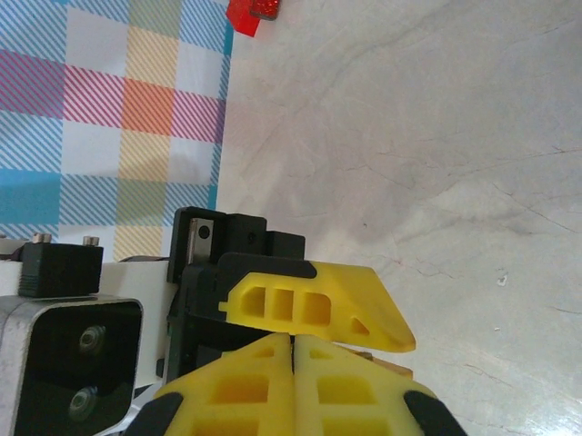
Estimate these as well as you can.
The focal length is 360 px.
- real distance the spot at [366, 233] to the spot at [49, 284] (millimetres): 295
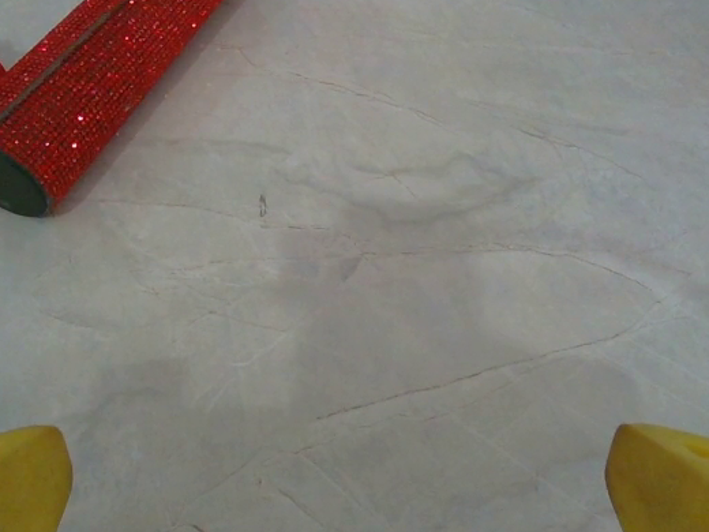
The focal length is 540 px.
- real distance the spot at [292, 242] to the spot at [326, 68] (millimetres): 103
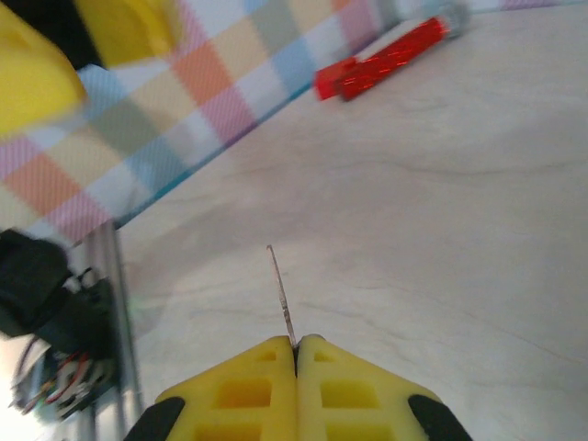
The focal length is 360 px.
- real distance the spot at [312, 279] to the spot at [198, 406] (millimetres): 284
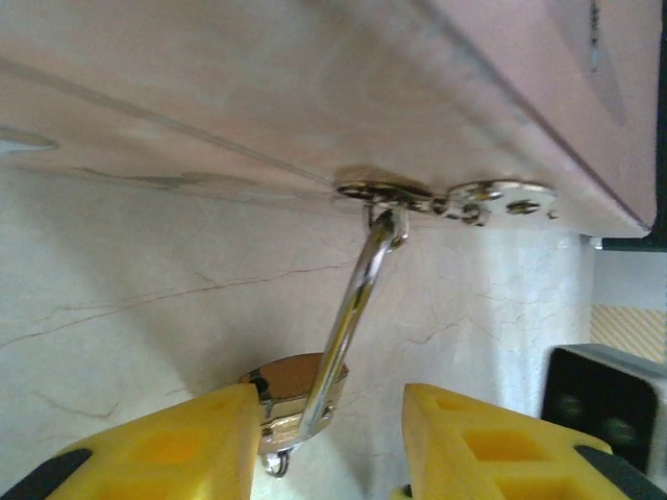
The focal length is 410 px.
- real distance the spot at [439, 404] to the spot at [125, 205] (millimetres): 80
